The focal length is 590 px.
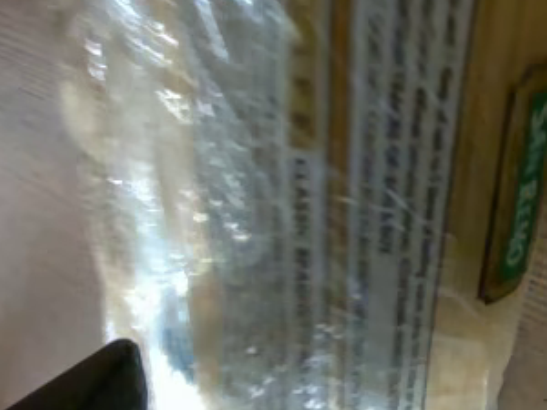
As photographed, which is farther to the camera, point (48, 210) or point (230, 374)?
point (48, 210)

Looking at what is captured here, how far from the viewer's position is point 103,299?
18.8 cm

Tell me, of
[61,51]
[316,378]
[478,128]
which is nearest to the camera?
[478,128]

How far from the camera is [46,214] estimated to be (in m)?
0.187

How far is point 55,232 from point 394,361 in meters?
0.136

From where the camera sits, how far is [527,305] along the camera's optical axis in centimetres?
9.8

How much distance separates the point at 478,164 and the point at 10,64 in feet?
0.451

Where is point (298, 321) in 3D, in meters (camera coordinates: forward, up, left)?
(0.077, -0.015, -0.003)

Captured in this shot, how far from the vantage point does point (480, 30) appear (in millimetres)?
55

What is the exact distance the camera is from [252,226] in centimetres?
7.0

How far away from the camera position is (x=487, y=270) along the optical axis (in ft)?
0.238

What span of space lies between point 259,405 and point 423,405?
23 mm

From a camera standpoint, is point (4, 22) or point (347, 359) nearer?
point (347, 359)

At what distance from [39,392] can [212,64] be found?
0.048 m

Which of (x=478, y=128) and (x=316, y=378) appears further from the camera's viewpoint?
(x=316, y=378)

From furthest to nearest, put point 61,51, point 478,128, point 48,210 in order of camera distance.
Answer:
1. point 48,210
2. point 61,51
3. point 478,128

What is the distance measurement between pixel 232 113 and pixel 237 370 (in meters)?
0.038

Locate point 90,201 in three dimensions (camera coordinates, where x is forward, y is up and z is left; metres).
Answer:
(0.167, 0.001, 0.048)

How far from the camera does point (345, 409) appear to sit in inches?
3.34

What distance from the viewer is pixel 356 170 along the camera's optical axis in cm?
6.3

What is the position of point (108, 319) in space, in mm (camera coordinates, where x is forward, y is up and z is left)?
(189, -34, 48)

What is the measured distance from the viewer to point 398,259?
70mm
